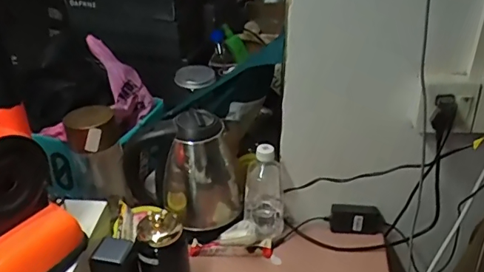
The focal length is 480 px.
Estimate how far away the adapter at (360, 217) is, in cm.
89.6
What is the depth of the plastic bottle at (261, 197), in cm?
85.9
